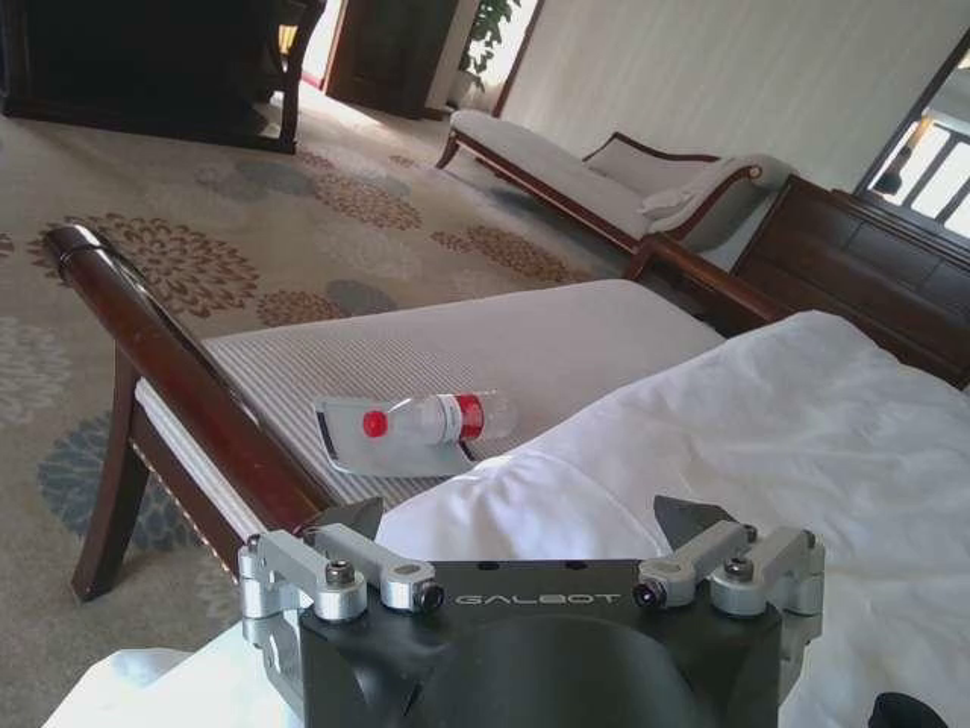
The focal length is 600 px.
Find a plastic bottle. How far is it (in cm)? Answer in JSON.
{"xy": [425, 420], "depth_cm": 74.0}
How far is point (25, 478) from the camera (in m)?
1.018
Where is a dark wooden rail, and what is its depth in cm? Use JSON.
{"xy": [168, 363], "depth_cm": 51.0}
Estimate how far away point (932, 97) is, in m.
2.848
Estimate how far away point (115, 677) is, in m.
0.281
